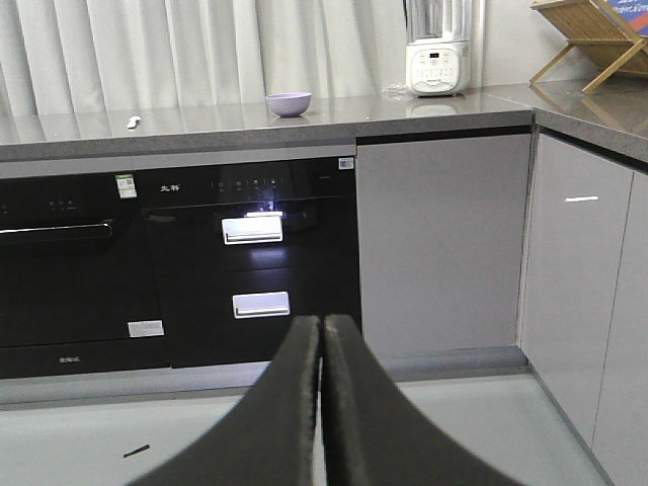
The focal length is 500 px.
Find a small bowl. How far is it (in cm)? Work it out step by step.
Location: (290, 102)
Endpoints: (268, 105), (309, 105)
Apparent size = 309 - 268 = 41 px
Actual size ≈ 11.3 cm
Depth = focal length * actual size / apparent size = 500 * 11.3 / 41 = 137.8 cm
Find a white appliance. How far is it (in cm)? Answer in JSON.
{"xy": [438, 67], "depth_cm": 157.9}
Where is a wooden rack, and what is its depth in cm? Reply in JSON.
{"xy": [597, 34], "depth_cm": 149.7}
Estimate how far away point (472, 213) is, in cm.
138.2
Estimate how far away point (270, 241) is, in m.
1.41
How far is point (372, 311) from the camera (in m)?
1.49
